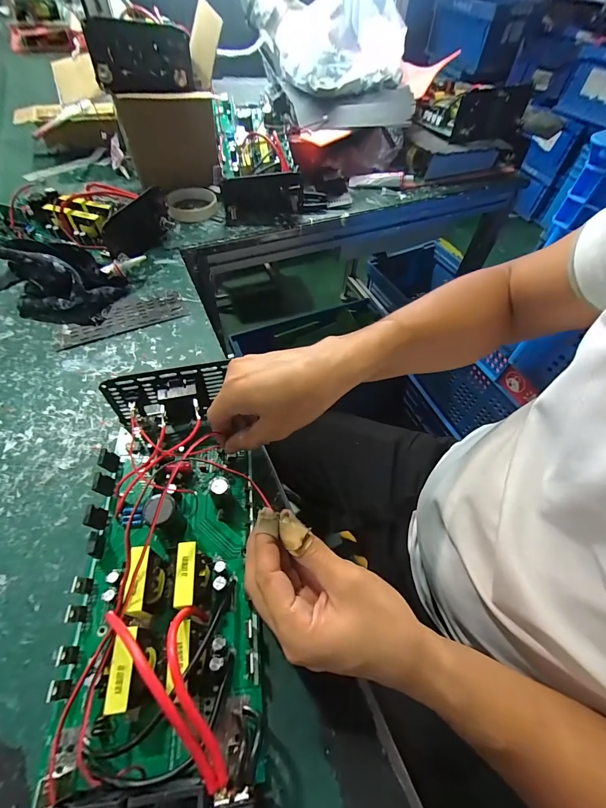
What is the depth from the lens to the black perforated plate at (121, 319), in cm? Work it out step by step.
Edges: (55, 348), (188, 310)
True span parallel to the image plane ≈ 17.5 cm
Span in pixels = √((188 − 55)² + (348 − 310)²) = 138 px
Focal length ≈ 340 px
Distance = focal length × true span ÷ span in pixels = 340 × 17.5 ÷ 138 = 43.1 cm
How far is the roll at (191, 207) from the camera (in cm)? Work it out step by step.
Edges: (165, 203), (218, 203)
True span parallel to the image plane ≈ 9.1 cm
Span in pixels = 218 − 165 = 53 px
Distance = focal length × true span ÷ span in pixels = 340 × 9.1 ÷ 53 = 58.4 cm
